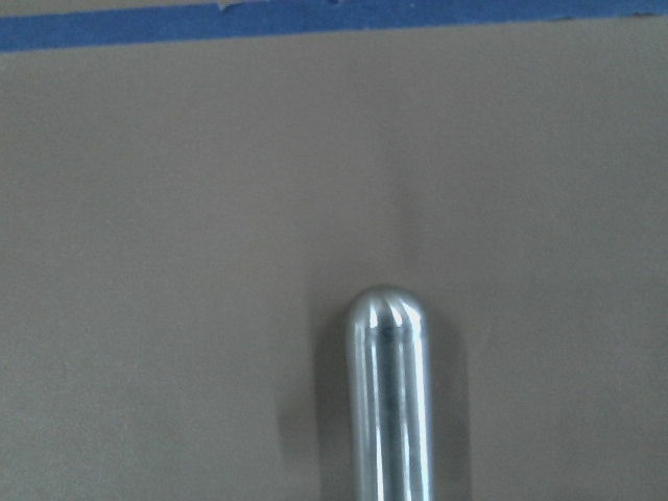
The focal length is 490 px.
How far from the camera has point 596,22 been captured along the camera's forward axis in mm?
139

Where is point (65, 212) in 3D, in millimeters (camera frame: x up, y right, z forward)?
(13, -84, 152)

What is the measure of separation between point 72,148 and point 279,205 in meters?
0.066

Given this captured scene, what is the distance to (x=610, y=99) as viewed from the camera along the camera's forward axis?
14.2cm

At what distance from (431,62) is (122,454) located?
6.36 inches

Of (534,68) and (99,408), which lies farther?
(99,408)

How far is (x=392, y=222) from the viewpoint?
0.492 feet

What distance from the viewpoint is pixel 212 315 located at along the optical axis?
15.6 cm

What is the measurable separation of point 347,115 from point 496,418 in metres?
0.108

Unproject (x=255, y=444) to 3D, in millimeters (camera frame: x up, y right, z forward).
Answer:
(-64, -27, 163)

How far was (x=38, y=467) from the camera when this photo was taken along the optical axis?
0.167 metres

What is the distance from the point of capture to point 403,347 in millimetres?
145

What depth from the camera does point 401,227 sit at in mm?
150

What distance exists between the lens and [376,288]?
152 mm

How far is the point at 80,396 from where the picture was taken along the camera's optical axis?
16.2cm

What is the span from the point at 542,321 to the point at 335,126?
0.089m

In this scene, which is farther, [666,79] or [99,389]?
[99,389]

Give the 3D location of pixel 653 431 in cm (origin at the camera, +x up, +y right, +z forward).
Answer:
(-5.9, 10.5, 15.8)

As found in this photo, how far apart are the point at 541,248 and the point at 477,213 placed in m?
0.023

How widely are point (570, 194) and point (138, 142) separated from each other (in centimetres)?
13.2

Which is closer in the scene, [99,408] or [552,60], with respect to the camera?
[552,60]
